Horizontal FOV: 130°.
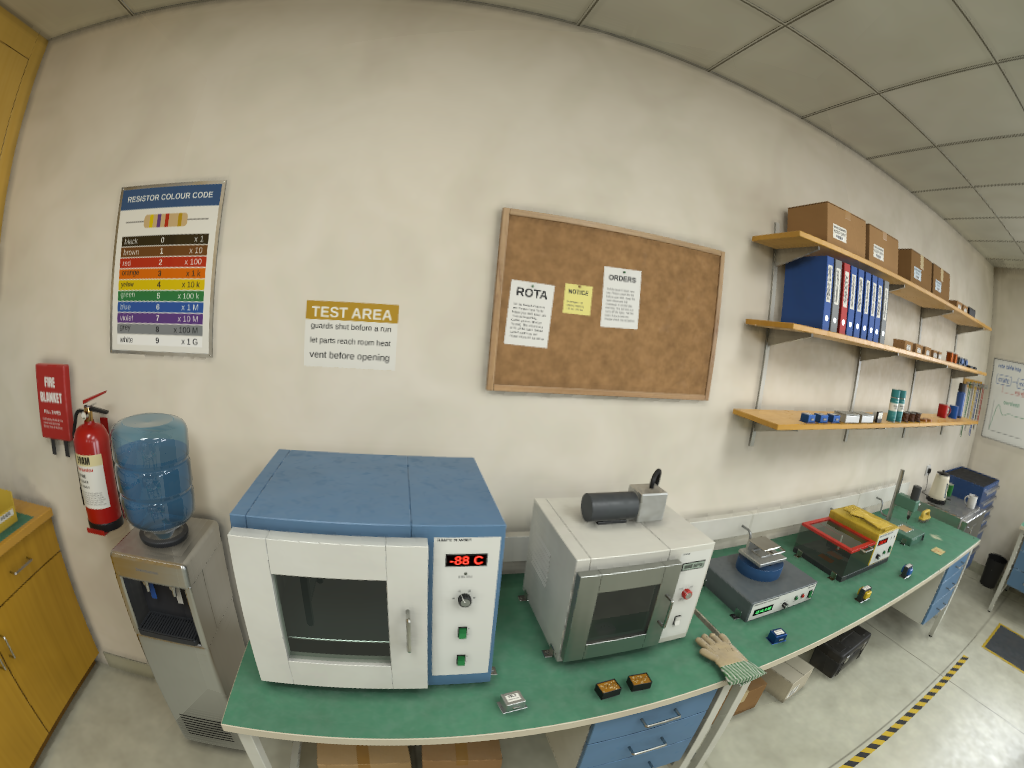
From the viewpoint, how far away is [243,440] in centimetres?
132.3

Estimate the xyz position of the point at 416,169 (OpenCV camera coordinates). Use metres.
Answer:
(-0.305, -0.685, 1.307)

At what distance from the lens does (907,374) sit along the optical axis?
2.12m

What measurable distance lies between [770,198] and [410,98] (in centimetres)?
152.0

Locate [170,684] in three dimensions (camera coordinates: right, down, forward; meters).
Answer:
(-1.250, 1.100, 1.049)

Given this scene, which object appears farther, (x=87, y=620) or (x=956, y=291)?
(x=956, y=291)

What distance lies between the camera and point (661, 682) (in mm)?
1063

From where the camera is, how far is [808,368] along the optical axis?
1.84m

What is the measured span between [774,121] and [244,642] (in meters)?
3.26

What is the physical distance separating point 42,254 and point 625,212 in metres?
2.24

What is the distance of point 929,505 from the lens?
2.15 m

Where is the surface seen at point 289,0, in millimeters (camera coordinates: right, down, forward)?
(-798, -1375, 1059)

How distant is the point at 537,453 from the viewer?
1576mm

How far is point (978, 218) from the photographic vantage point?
1755mm

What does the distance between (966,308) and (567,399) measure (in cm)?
288.8

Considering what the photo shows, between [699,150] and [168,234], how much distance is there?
1968 mm

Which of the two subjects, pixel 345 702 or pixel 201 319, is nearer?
pixel 345 702

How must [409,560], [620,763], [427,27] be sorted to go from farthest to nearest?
[427,27] > [620,763] > [409,560]

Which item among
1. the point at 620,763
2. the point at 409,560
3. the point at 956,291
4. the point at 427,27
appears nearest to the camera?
the point at 409,560

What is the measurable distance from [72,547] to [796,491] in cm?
345.1

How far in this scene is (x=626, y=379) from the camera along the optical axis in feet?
5.22

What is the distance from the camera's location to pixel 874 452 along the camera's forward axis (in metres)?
2.13

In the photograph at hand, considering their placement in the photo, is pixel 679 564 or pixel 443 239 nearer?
pixel 679 564
